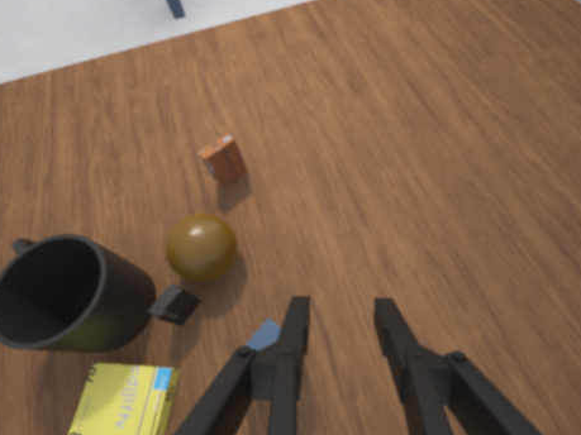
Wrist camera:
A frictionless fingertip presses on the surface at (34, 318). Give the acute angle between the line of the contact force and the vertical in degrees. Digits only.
89
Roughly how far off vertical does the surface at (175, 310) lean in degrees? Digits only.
0
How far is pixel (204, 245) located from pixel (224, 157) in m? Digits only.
0.107
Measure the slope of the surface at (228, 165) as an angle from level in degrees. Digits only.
90
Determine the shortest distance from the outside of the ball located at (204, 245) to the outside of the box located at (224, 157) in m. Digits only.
0.050
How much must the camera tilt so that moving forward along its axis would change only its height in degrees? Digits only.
27
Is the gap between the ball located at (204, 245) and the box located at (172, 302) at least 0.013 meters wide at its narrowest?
No
